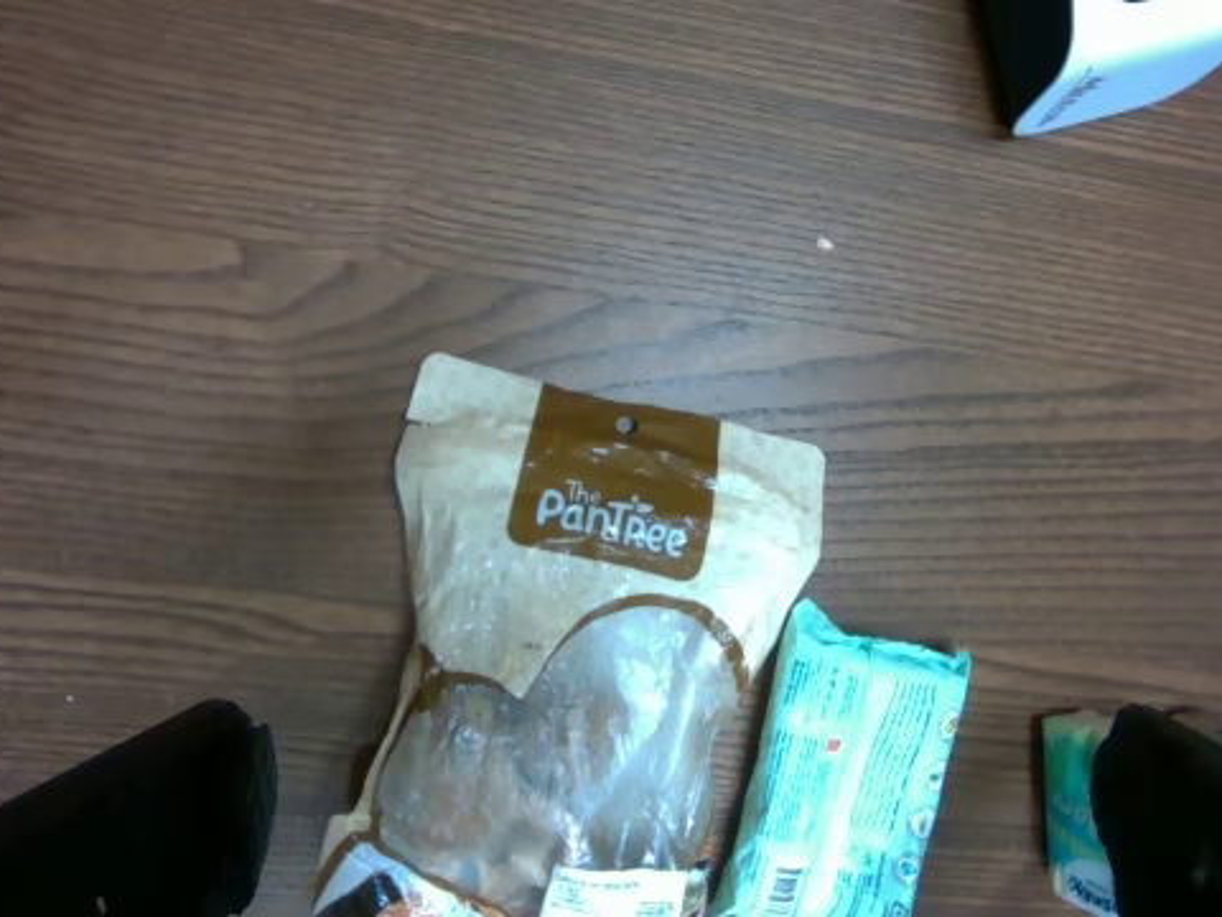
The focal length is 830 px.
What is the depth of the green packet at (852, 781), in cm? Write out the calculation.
Actual size ≈ 7.2 cm
Edge pixels: (759, 757), (939, 804)
Apparent size = √((939 - 759)² + (804 - 757)²) = 186 px
Distance from the camera = focal length × actual size / apparent size = 830 × 7.2 / 186 = 32.1 cm
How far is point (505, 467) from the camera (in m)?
0.286
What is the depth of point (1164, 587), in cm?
35.7
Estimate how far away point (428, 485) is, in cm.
28.2
